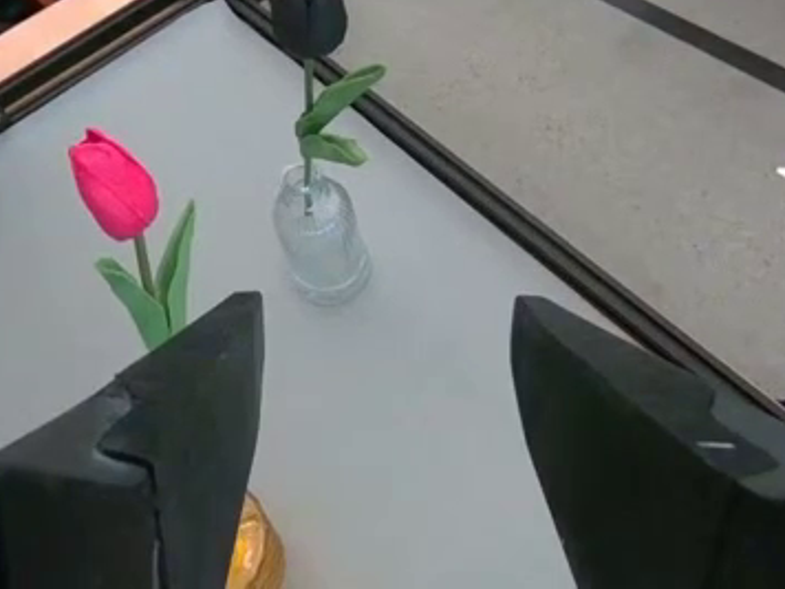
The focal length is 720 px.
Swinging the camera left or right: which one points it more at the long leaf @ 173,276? Left
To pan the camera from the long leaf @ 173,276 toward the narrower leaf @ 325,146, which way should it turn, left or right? Right
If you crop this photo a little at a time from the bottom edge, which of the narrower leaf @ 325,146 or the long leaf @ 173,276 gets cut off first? The long leaf
